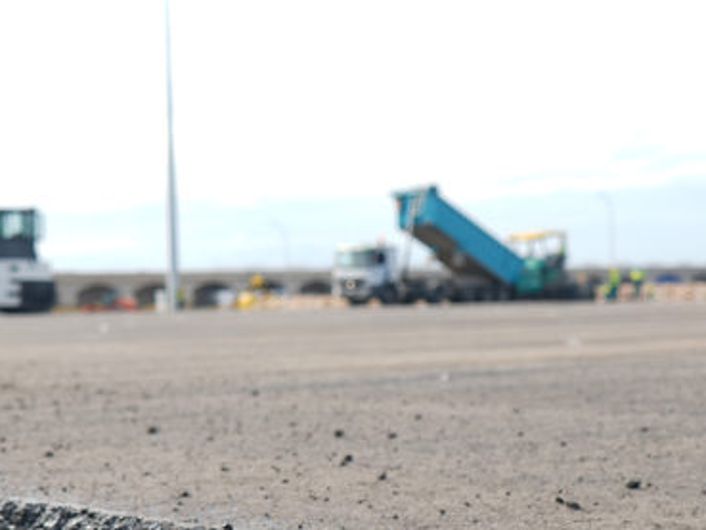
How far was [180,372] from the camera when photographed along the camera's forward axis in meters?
12.4

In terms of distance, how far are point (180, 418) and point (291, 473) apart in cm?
266

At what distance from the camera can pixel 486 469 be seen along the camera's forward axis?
18.4ft

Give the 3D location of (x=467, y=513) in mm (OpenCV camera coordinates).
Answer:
(390, 846, 4491)

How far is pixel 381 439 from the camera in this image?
22.5 ft

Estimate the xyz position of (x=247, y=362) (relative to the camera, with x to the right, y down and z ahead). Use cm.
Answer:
(-111, 103, 1396)

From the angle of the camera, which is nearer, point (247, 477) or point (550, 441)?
point (247, 477)

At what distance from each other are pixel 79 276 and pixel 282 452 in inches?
2804

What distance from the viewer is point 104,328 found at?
86.0 feet

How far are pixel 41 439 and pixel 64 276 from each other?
2725 inches

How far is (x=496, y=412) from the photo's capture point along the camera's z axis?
8160mm

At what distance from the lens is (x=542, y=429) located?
23.5 feet

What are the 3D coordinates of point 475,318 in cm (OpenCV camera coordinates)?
(268, 119, 2919)

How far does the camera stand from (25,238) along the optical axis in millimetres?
41235

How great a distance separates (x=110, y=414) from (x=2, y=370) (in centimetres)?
486

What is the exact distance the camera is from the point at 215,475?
5.51m

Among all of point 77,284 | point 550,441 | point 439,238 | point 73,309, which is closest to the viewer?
point 550,441

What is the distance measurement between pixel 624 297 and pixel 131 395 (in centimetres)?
6088

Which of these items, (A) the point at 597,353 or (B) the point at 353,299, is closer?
(A) the point at 597,353

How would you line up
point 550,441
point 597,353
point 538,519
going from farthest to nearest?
point 597,353 > point 550,441 > point 538,519

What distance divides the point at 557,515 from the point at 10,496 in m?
2.01

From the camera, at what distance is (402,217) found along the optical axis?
46.3 metres

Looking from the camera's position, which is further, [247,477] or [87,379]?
[87,379]
